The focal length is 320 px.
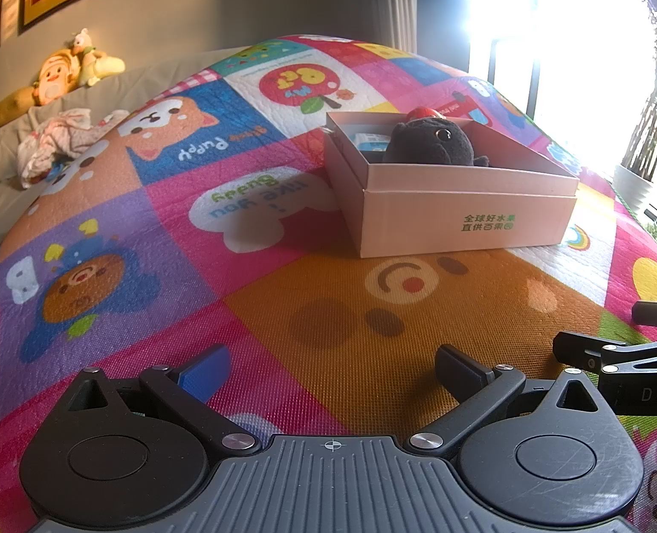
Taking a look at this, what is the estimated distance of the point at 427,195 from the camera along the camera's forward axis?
0.20 metres

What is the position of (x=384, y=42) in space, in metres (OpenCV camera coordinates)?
(0.190, -0.776, 0.893)

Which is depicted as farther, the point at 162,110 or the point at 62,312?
the point at 162,110

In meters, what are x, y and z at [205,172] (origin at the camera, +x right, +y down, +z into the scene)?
(-0.140, -0.107, 0.332)

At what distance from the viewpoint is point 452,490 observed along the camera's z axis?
0.144 feet

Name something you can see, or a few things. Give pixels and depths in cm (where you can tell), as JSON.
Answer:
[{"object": "pale pink cardboard box", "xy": [459, 221], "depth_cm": 21.6}, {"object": "colourful cartoon play mat", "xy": [288, 314], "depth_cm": 18.4}, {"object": "dark grey plush toy", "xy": [431, 140], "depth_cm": 19.5}, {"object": "red plastic toy", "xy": [423, 113]}]

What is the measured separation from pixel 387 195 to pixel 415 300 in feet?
0.23

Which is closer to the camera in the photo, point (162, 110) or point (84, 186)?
point (84, 186)

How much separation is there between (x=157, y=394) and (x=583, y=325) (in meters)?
0.24

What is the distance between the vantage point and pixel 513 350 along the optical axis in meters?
0.16

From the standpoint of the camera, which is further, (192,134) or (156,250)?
(192,134)

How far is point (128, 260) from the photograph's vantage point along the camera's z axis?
228 millimetres

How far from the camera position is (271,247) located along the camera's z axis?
23.9 centimetres

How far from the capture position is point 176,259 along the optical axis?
0.23m

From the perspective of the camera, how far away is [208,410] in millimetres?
71

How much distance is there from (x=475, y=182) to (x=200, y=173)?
28.2 cm

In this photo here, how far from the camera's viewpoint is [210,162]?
34.3 cm

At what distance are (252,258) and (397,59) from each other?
0.55 metres
